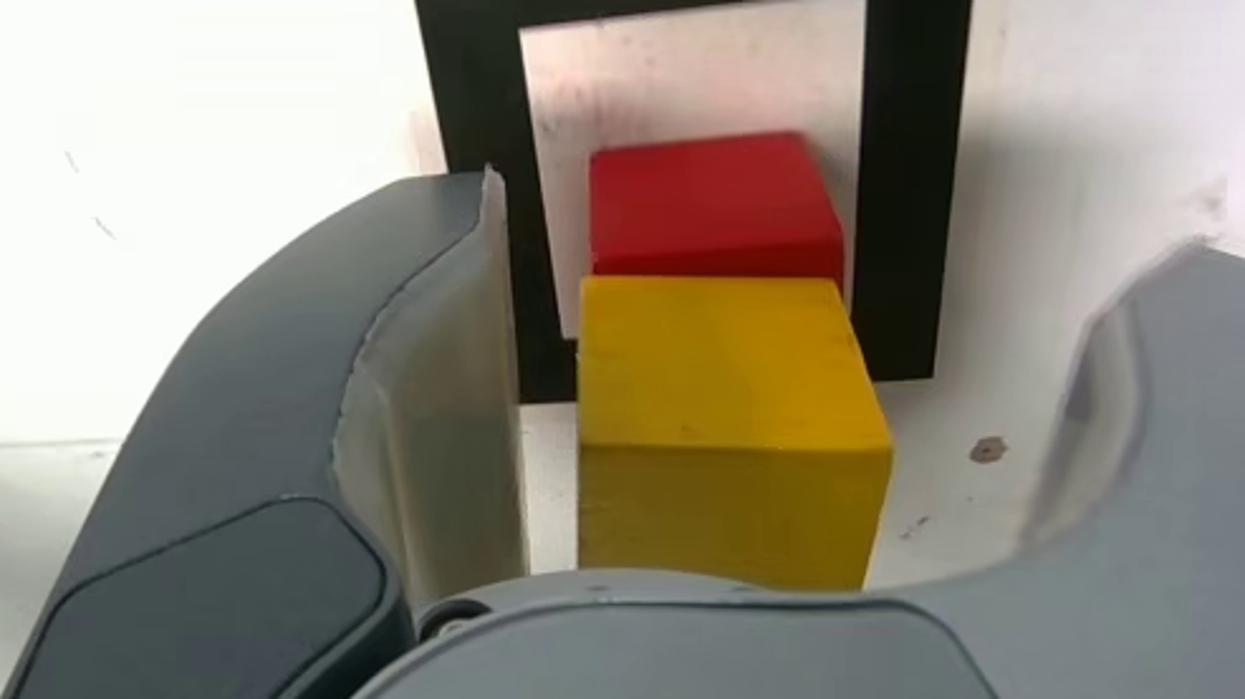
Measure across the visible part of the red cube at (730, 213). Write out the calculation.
Real size ≈ 4.0 cm
Edges: (589, 213), (834, 213)
Size in the image = 834 - 589 = 245 px
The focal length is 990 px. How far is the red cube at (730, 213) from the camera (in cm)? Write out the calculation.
Distance from the camera = focal length · real size / size in the image = 990 · 4.0 / 245 = 16.2 cm
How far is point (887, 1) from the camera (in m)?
0.17
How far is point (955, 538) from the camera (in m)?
0.24
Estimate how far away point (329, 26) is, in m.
0.18
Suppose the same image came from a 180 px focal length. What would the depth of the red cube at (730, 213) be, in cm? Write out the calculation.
Distance from the camera = focal length · real size / size in the image = 180 · 4.0 / 245 = 2.9 cm
